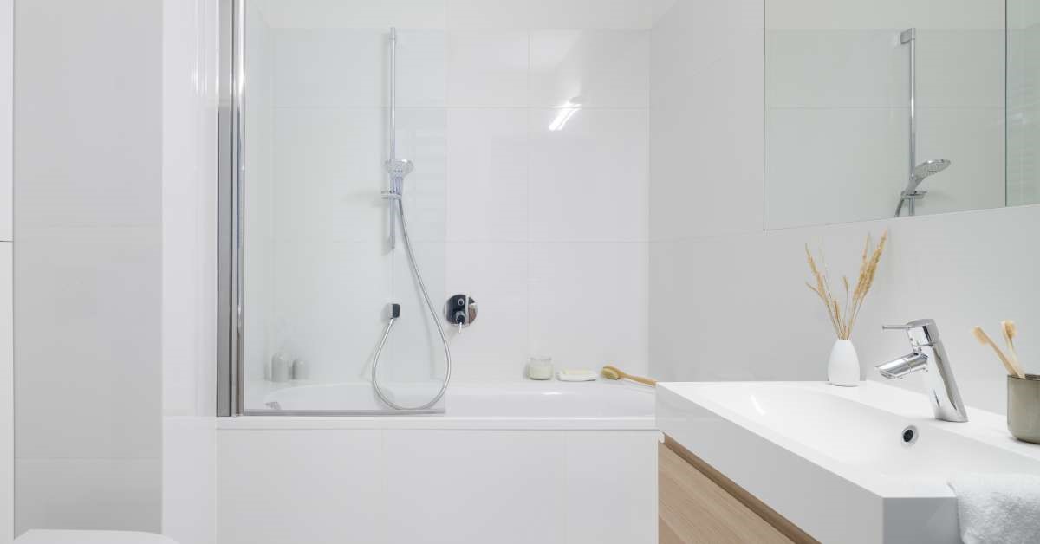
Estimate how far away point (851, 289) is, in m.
1.139
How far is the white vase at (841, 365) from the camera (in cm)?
107.3
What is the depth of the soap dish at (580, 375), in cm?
239.6
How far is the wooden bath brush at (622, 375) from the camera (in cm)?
241.8
